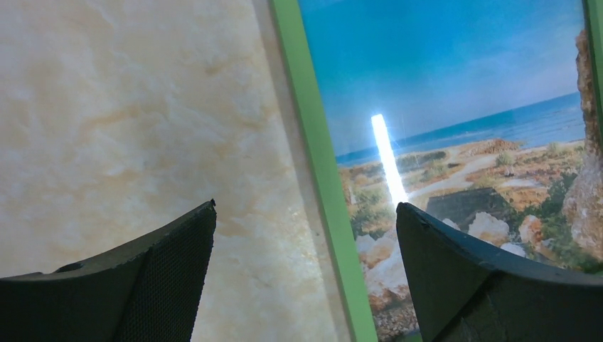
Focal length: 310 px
1. Is the spot at pixel column 510, row 287 less than 0.034 meters out from the lens?
A. Yes
B. No
B
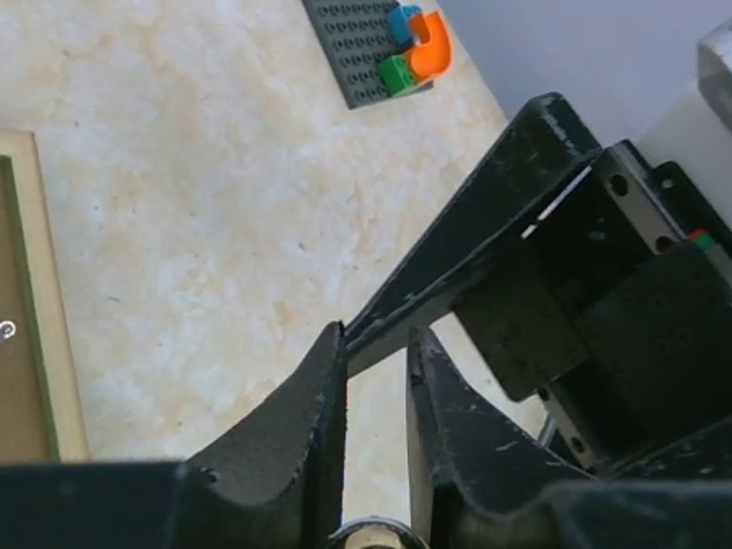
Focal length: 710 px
2. Is the spot at pixel column 398, row 517 less than 0.3 meters out from the lens?
A. No
B. Yes
A
